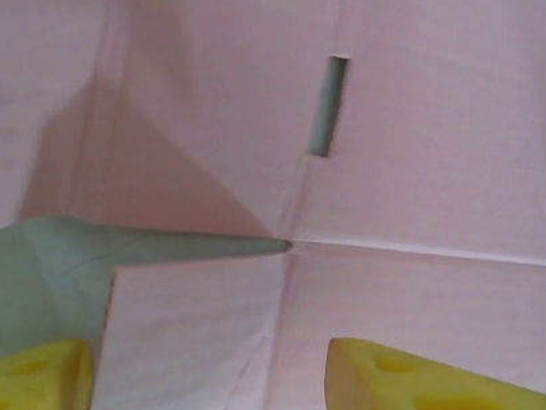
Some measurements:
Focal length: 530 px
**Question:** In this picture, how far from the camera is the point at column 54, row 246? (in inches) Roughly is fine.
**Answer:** approximately 3 inches

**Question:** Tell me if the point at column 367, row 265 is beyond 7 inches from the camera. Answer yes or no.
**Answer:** no

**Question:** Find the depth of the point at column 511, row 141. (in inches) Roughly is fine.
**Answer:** approximately 5 inches

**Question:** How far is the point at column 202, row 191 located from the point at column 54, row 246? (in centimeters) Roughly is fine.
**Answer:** approximately 3 centimeters

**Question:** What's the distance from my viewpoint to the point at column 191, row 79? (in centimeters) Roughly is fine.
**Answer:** approximately 9 centimeters

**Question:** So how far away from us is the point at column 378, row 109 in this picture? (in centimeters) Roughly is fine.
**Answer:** approximately 11 centimeters

